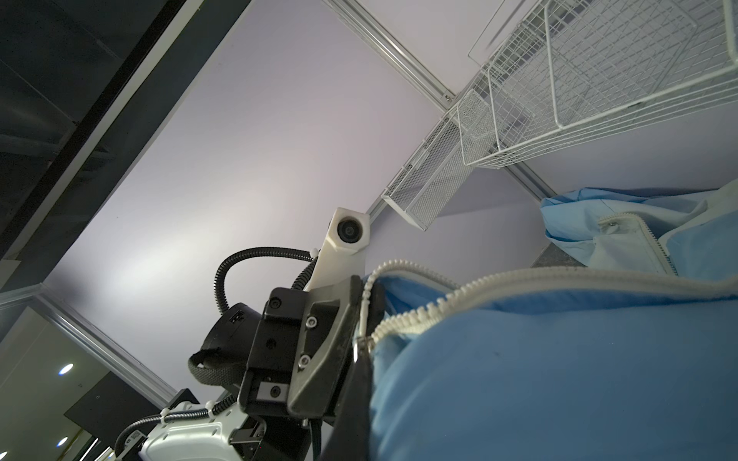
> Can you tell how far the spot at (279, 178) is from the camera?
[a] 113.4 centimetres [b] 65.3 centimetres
b
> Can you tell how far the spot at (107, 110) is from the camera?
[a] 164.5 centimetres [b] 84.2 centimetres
a
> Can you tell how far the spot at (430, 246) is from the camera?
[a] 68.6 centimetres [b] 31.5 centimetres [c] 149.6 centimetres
a
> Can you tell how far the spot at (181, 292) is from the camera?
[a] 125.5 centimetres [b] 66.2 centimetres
b
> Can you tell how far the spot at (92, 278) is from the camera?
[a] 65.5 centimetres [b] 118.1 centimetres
a
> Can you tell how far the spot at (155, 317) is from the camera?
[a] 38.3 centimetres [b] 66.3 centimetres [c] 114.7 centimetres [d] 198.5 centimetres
b
